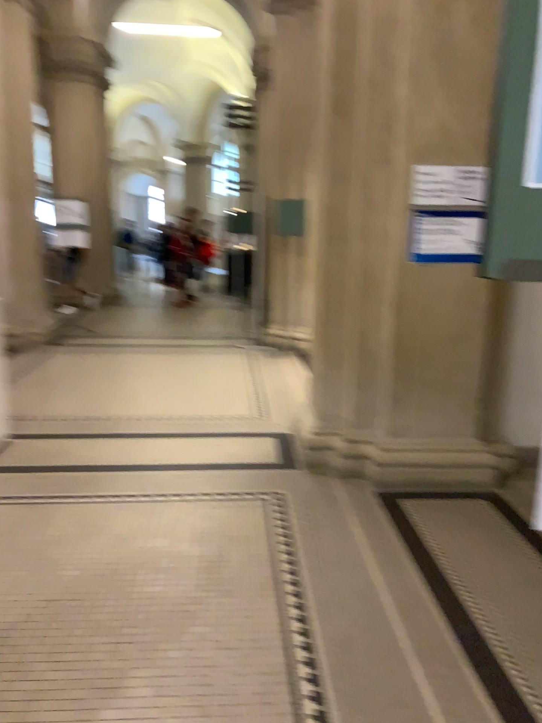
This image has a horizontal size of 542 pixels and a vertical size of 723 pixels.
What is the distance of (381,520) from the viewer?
314 cm

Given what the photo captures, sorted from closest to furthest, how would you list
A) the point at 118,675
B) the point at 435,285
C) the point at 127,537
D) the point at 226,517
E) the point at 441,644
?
the point at 118,675 → the point at 441,644 → the point at 127,537 → the point at 226,517 → the point at 435,285

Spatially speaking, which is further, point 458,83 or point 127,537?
point 458,83

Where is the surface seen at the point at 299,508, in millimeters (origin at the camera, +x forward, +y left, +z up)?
(3242, -154, -791)

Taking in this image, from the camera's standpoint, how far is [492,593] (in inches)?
98.3

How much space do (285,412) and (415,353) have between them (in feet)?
5.31

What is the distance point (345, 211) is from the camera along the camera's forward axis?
11.6 ft

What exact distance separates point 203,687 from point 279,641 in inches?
13.4

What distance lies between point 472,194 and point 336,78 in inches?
41.6

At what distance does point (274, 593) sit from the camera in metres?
2.47

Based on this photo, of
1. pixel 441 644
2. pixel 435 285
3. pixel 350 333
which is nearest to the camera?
pixel 441 644

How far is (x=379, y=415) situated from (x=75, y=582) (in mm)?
1914

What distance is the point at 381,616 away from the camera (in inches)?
92.4

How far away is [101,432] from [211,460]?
97 cm

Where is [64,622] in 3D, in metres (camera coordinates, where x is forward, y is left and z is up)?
(2.28, 0.78, -0.98)

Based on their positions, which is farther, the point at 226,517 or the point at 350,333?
the point at 350,333

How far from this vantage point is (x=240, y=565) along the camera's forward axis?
267 cm

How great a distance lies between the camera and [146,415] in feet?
15.4

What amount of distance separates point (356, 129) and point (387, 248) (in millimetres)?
701

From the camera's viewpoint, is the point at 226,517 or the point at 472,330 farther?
the point at 472,330

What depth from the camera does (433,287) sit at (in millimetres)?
3412

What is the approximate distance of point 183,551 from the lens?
2.78m

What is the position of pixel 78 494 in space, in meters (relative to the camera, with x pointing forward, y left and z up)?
(3.36, 1.07, -0.74)
